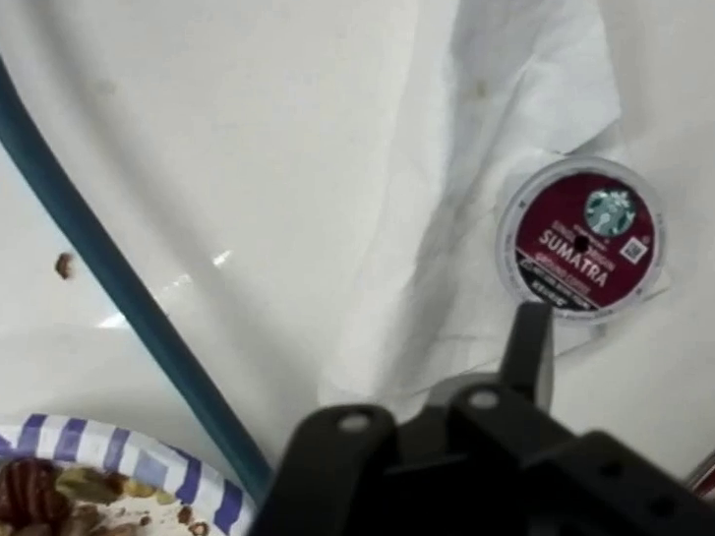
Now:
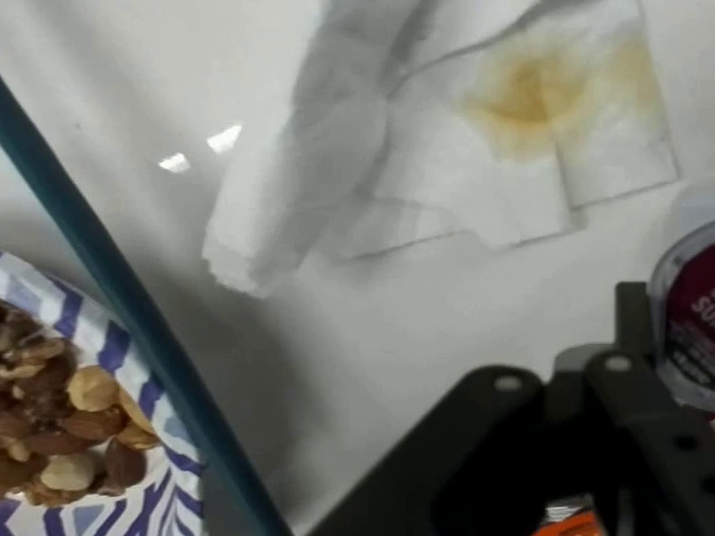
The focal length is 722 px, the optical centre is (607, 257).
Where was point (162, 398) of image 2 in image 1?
out of view
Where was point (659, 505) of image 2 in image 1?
on the gripper
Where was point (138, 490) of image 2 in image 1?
out of view
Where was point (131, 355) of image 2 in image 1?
[243, 509]
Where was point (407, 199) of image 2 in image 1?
[463, 334]
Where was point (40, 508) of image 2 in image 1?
out of view
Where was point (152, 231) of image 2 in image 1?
[229, 401]
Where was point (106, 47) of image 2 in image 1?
[204, 245]
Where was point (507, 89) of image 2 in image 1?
hidden
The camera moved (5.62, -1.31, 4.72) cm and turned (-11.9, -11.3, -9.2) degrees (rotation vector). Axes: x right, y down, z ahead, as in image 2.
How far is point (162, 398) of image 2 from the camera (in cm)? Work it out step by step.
In image 1: out of view, so can't triangulate
Depth ≈ 19.5 cm
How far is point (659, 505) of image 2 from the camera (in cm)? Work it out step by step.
In image 1: it moves with the camera, so can't triangulate
Depth ≈ 8.7 cm
